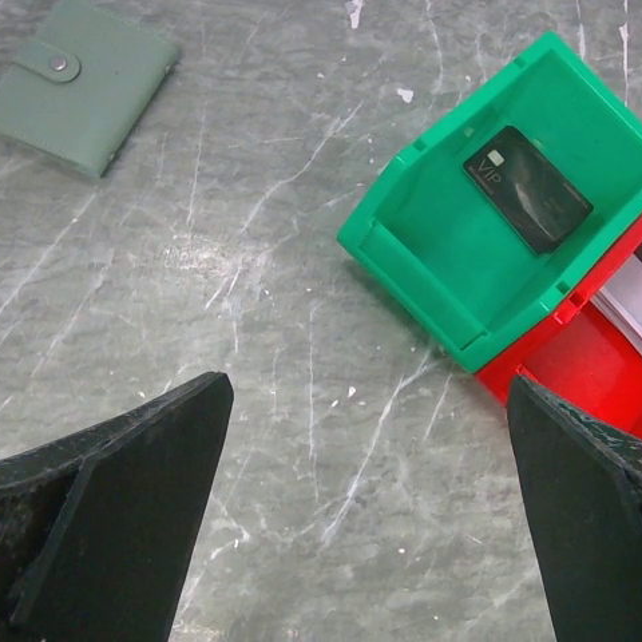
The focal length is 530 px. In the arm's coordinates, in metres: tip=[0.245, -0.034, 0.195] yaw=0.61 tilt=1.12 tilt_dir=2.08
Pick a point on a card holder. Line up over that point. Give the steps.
Card holder: at (72, 94)
Going straight down, the gripper lands at: (334, 423)
Gap right in the image ≈ -0.172 m
Gap up in the image ≈ 0.199 m
Image right, in the arm's axes = (cos(yaw), sin(yaw)) = (cos(0.61), sin(0.61)) = (0.820, 0.573)
Image up, in the arm's axes = (-sin(yaw), cos(yaw)) = (-0.573, 0.820)
Move = gap right * image right + gap up * image up = -0.172 * (0.820, 0.573) + 0.199 * (-0.573, 0.820) = (-0.255, 0.065) m
Target = tip + move = (0.245, -0.034) + (-0.255, 0.065) = (-0.010, 0.031) m
Length of the move = sqrt((-0.255)^2 + 0.065^2) = 0.263 m
Lined up before the move (within 0.02 m)? 0.263 >= 0.02, so no
